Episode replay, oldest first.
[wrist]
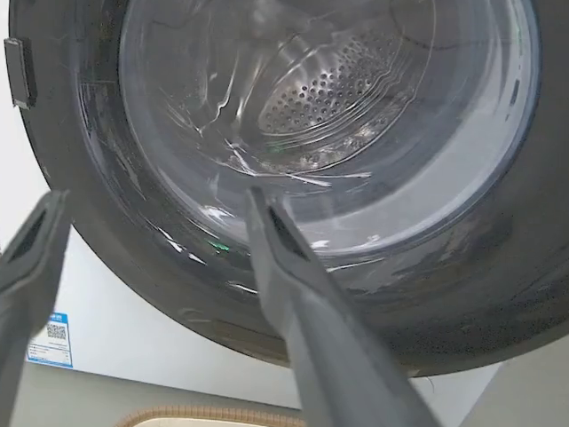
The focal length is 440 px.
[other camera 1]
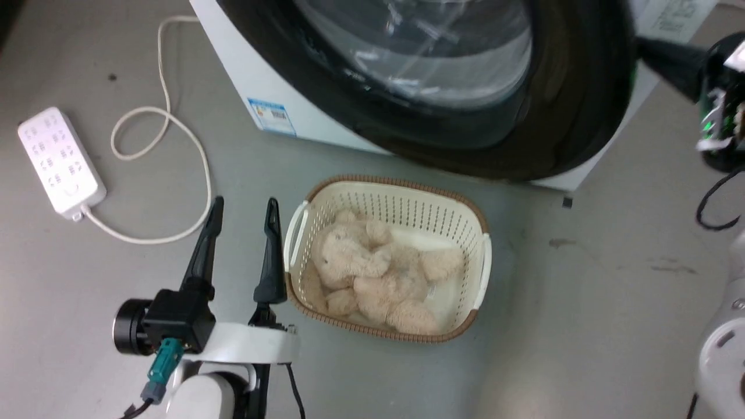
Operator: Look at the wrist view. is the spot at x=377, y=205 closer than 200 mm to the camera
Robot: no
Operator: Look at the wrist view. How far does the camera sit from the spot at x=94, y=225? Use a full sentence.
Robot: From where the picture was taken, the spot at x=94, y=225 is about 404 mm away.
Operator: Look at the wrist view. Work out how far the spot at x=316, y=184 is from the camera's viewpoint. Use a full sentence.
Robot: The spot at x=316, y=184 sits 477 mm from the camera.
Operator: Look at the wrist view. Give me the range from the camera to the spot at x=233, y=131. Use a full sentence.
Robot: From where the picture was taken, the spot at x=233, y=131 is about 450 mm away.
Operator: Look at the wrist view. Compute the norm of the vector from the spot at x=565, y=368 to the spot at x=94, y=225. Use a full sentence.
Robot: The spot at x=565, y=368 and the spot at x=94, y=225 are 813 mm apart.
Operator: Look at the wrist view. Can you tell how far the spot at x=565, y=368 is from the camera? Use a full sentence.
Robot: The spot at x=565, y=368 appears at a camera distance of 851 mm.
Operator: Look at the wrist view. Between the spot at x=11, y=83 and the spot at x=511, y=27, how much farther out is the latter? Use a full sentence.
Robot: The additional distance from the camera to the spot at x=511, y=27, beyond the spot at x=11, y=83, is 53 mm.
